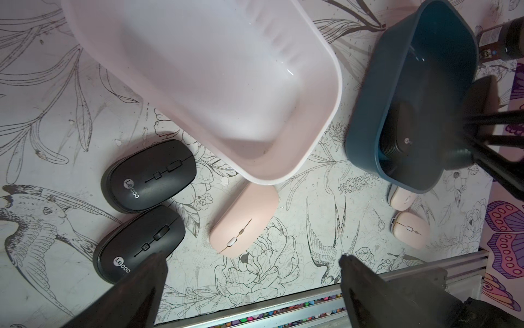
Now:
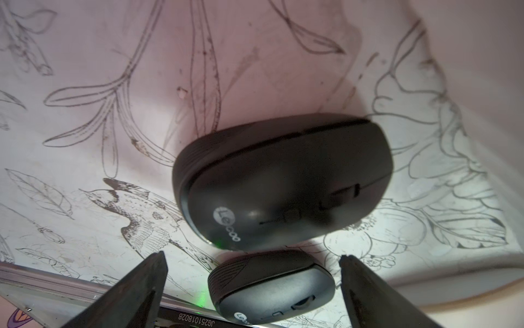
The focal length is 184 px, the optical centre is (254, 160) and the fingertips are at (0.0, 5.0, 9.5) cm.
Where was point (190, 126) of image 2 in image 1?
[75, 137]
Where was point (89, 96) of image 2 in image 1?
[11, 129]
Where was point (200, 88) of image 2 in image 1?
[81, 119]
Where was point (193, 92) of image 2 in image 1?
[77, 121]
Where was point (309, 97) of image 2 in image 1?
[131, 117]
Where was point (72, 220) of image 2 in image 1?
out of view
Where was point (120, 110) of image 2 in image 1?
[31, 134]
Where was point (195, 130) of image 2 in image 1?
[79, 139]
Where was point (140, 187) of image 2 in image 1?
[35, 186]
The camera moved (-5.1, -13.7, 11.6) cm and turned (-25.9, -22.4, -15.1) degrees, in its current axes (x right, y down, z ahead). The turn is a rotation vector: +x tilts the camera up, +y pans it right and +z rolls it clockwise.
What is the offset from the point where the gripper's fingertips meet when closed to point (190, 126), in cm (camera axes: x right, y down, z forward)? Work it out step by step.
Match in image 1: (75, 137)
Lens distortion: small
Without the rotation = (75, 137) rotated by (25.9, 22.4, 15.1) degrees = (180, 22)
Parallax in y = 22 - 126 = -104 px
Pixels from centre = 22 - 160 = -138 px
Depth = (focal length × move down - pixels from centre × move ahead) / parallax = (184 × (-13.7) - (-138) × 11.6) / (-104) = (-2520.8 - (-1600.8)) / (-104) = -920 / (-104) = 8.8 cm
Right of the camera = (x - centre x) × depth / focal length = (190 - 254) × 8.8 / 184 = -3.1 cm
Down from the camera = (y - centre y) × depth / focal length = (126 - 160) × 8.8 / 184 = -1.6 cm
From the fingertips = (right, down, depth) - fingertips = (-3.1, -1.6, 8.8) - (0.0, 5.0, 9.5) = (-3.1, -6.6, -0.7) cm
If I closed now, would that point be between the fingertips? no
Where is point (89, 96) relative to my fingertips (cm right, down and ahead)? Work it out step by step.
Match in image 1: (11, 129)
Lens distortion: small
Without the rotation = (11, 129) rotated by (25.9, 22.4, 15.1) degrees = (137, 8)
Parallax in y = 8 - 96 = -88 px
Pixels from centre = 8 - 160 = -152 px
Depth = (focal length × move down - pixels from centre × move ahead) / parallax = (184 × (-13.7) - (-152) × 11.6) / (-88) = (-2520.8 - (-1763.2)) / (-88) = -757.6 / (-88) = 8.6 cm
Right of the camera = (x - centre x) × depth / focal length = (89 - 254) × 8.6 / 184 = -7.7 cm
Down from the camera = (y - centre y) × depth / focal length = (96 - 160) × 8.6 / 184 = -3.0 cm
From the fingertips = (right, down, depth) - fingertips = (-7.7, -3.0, 8.6) - (0.0, 5.0, 9.5) = (-7.7, -8.0, -0.9) cm
If I closed now, would that point be between the fingertips? no
